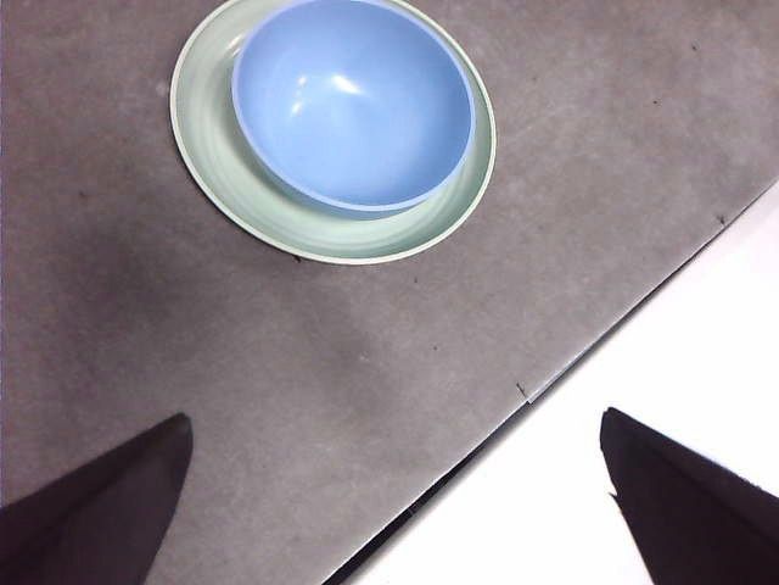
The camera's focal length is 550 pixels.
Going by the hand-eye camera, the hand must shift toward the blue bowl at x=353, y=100 up.
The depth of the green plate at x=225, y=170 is 0.332 metres.
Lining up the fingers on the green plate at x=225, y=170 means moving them 0.105 metres to the left and 0.024 metres up.
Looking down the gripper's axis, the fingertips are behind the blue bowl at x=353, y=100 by 0.286 metres.
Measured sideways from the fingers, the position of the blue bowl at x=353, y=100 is 0.031 metres to the left.
